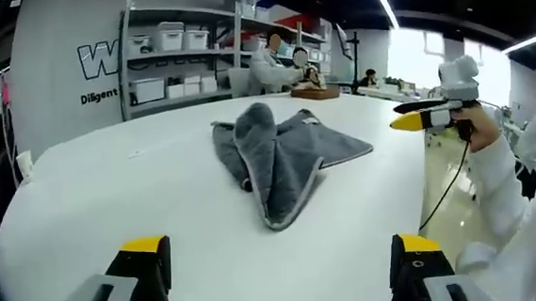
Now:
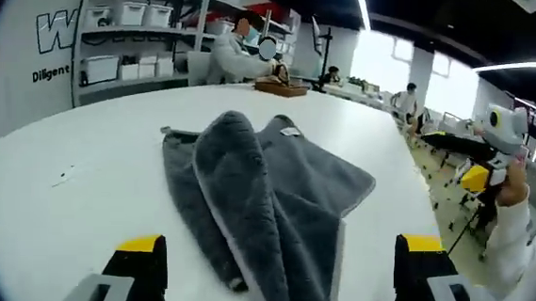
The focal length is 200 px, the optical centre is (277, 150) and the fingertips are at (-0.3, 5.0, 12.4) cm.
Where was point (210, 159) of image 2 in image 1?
[243, 131]
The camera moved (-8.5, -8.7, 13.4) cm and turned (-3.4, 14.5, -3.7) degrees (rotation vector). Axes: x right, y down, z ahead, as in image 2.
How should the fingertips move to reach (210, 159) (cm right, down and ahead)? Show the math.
Same point in image 1: (243, 131)
Lens distortion: small
Corrected for the turn = (243, 131) rotated by (3.4, -14.5, 3.7) degrees = (189, 113)
Parallax in y = 113 - 159 = -46 px
Pixels from centre = 113 - 150 = -37 px
Depth = (focal length * move down - pixels from centre * move ahead) / parallax = (200 * (-8.7) - (-37) * 13.4) / (-46) = (-1740 - (-495.8)) / (-46) = -1244.2 / (-46) = 27.0 cm
Right of the camera ~ -9.5 cm
Down from the camera ~ 1.3 cm
Offset = (right, down, depth) - fingertips = (-9.5, 1.3, 27.0) - (-0.3, 5.0, 12.4) = (-9.2, -3.7, 14.6) cm
Between the fingers? no
